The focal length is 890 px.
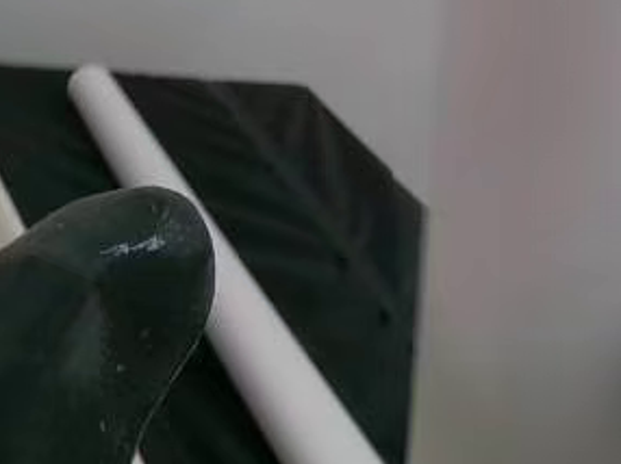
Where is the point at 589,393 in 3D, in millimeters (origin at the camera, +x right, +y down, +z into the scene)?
(30, 17, 92)

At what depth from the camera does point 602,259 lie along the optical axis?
8.8 centimetres

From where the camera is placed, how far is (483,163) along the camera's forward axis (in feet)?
0.290

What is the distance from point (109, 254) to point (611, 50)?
5.0cm

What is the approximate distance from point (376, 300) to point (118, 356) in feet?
1.596

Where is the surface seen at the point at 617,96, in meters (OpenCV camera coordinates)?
(0.030, -0.013, 0.082)

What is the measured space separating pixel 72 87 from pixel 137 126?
60 millimetres

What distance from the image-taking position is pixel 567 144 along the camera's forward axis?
0.276 feet

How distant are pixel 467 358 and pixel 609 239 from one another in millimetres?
20

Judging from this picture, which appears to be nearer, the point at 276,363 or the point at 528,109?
the point at 528,109

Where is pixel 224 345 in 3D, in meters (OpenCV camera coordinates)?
(-0.042, 0.057, 0.456)

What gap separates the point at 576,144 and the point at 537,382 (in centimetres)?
2.6

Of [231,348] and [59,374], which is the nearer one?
[59,374]

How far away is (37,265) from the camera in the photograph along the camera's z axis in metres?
0.076

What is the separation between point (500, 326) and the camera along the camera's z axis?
0.302 feet

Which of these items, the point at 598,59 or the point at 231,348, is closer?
the point at 598,59

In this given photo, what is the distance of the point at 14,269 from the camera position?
0.075m

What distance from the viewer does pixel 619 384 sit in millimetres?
92

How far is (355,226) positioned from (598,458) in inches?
20.99

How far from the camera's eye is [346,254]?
59.4 centimetres

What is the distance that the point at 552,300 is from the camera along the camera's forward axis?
8.9 centimetres
